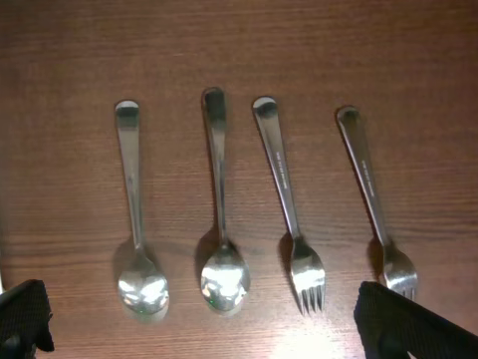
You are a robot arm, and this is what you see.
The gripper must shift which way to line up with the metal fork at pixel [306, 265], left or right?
Looks like right.
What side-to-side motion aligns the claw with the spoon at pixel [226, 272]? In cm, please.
2.3 centimeters to the right, roughly.
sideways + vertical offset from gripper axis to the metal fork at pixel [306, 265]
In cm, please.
You'd move 9.0 centimeters to the right and 10.8 centimeters down.
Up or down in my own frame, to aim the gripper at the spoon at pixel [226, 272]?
For pointing at the spoon at pixel [226, 272], the required vertical shift in the gripper's own frame is down.
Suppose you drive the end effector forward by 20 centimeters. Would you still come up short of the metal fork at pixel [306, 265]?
Nope.
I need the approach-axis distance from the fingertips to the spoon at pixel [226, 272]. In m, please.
0.140 meters or so.
